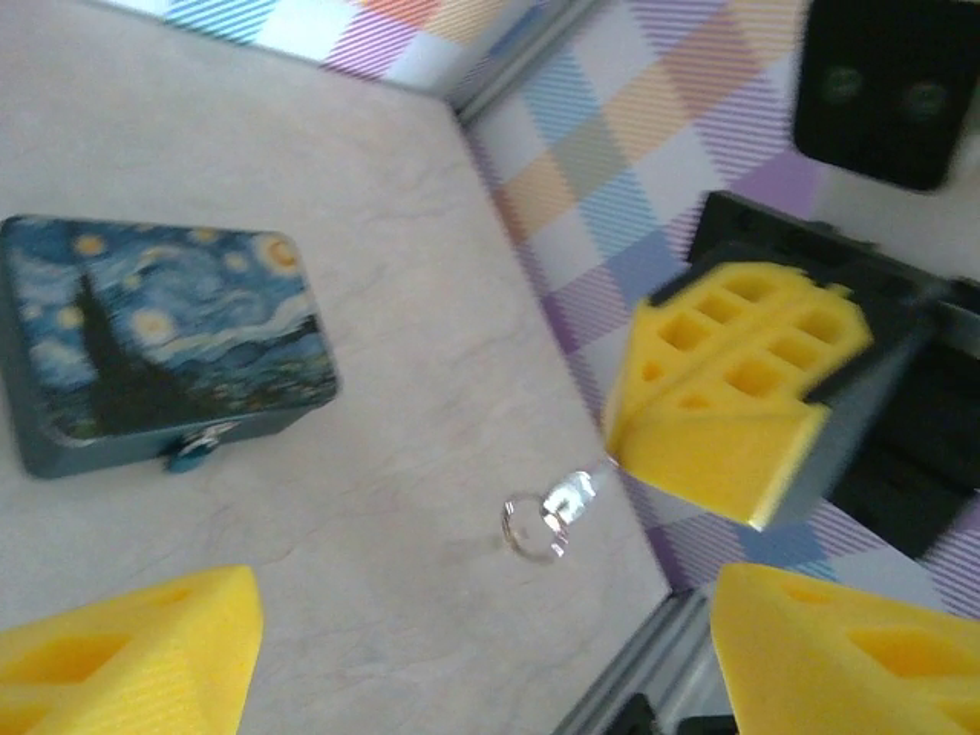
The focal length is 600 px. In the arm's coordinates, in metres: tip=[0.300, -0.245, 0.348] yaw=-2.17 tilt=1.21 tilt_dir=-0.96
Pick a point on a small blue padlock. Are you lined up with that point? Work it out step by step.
Small blue padlock: pixel (193, 444)
Going straight down, the gripper lands at: (13, 731)
Error right in the image ≈ 0.029 m
Error up in the image ≈ 0.148 m
Image right, in the arm's axes = (cos(yaw), sin(yaw)) = (cos(-2.17), sin(-2.17)) = (-0.564, -0.826)
Image up, in the arm's axes = (-sin(yaw), cos(yaw)) = (0.826, -0.564)
Move = error right × image right + error up × image up = 0.029 × (-0.564, -0.826) + 0.148 × (0.826, -0.564) = (0.106, -0.107) m
Goal = tip + move = (0.300, -0.245) + (0.106, -0.107) = (0.406, -0.352) m
Length of the move = √(0.106² + (-0.107)²) = 0.151 m
Lined up (within 0.02 m)? 0.151 ≥ 0.02, so no
